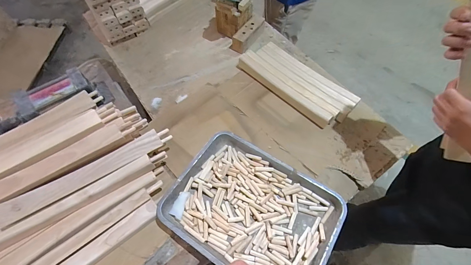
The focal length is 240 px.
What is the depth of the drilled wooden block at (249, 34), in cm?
91.0
